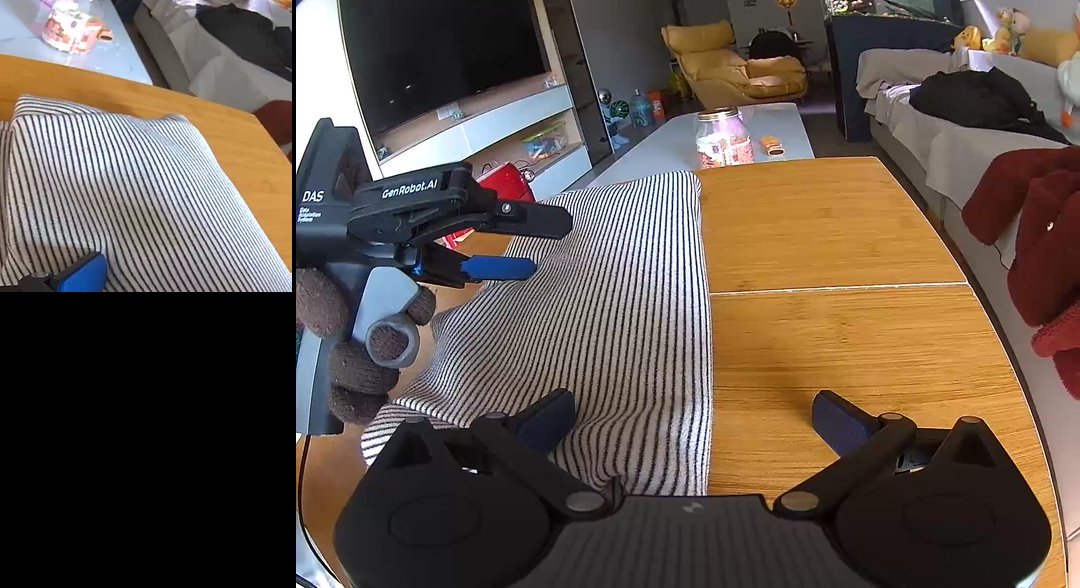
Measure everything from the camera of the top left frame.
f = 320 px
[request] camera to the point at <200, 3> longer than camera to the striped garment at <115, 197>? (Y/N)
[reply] Y
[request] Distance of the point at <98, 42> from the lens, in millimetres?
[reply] About 745 millimetres.
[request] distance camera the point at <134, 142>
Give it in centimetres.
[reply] That's 20.3 centimetres.
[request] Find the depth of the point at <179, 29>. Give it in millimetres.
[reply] 1529 millimetres.
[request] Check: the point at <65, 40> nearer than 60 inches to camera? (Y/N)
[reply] Y
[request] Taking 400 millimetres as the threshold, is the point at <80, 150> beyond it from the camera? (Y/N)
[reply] N
